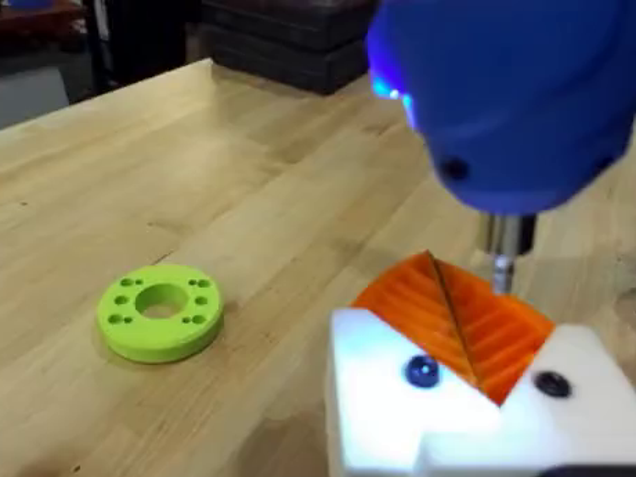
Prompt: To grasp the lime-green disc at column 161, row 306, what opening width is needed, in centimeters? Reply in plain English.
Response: roughly 8.7 centimetres

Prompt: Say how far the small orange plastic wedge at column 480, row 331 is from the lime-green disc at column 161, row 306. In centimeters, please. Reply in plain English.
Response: It comes to 30.2 centimetres.

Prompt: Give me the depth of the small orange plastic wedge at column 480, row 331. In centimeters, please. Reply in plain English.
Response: Approximately 13.8 centimetres.

